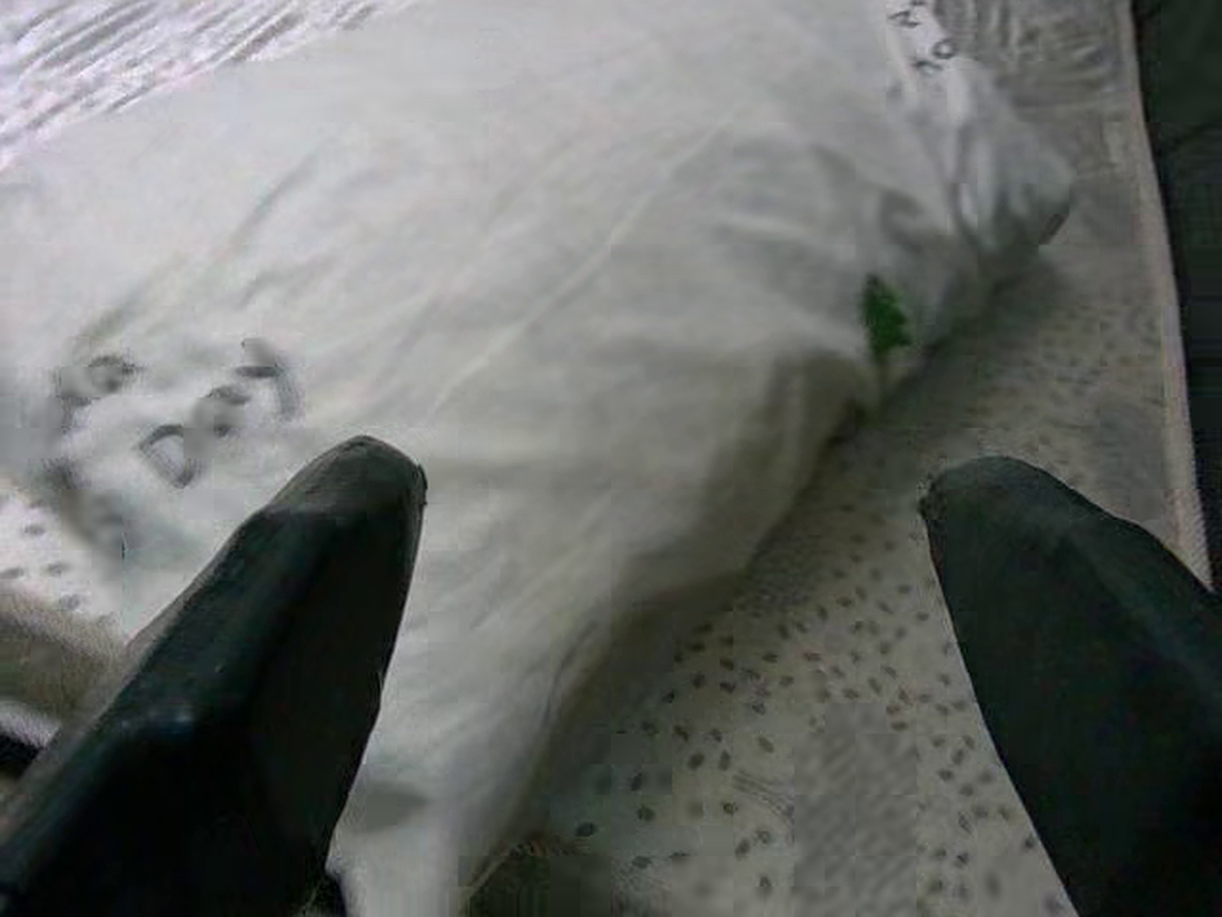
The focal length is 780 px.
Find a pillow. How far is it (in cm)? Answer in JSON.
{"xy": [596, 253], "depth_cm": 31.0}
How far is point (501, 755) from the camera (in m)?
0.255
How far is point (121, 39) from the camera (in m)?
0.562
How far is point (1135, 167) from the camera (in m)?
0.750
